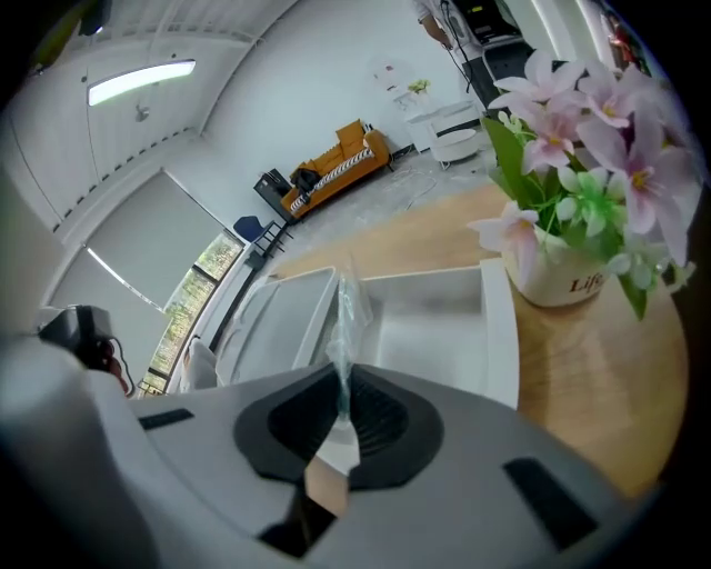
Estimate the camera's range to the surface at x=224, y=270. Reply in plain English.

The surface at x=224, y=270 appears at a camera distance of 2.61 m.

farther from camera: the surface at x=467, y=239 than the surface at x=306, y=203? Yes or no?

No

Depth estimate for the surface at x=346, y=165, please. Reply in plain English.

Measured from the camera, the surface at x=346, y=165 is 1.92 m away.

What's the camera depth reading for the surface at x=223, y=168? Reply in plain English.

The depth of the surface at x=223, y=168 is 2.42 m.

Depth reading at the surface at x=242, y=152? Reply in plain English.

The depth of the surface at x=242, y=152 is 2.33 m.

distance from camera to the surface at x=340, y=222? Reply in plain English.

The picture puts the surface at x=340, y=222 at a depth of 1.83 m.

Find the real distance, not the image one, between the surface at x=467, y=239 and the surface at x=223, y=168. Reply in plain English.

The direct distance between the surface at x=467, y=239 and the surface at x=223, y=168 works out to 4.02 m.

